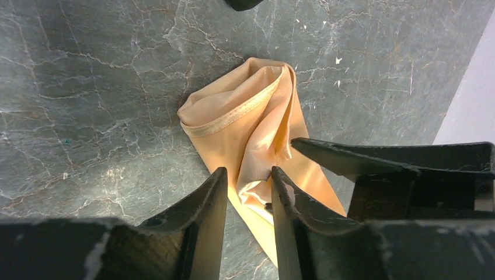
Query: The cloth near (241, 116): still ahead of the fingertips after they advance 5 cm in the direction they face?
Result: no
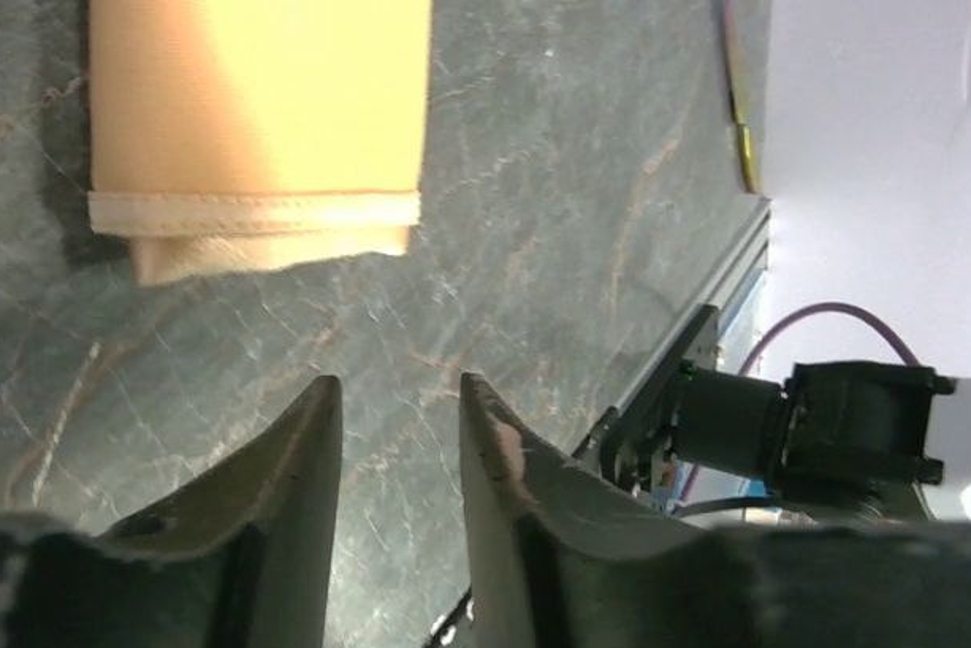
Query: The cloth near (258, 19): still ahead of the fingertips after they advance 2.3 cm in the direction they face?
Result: yes
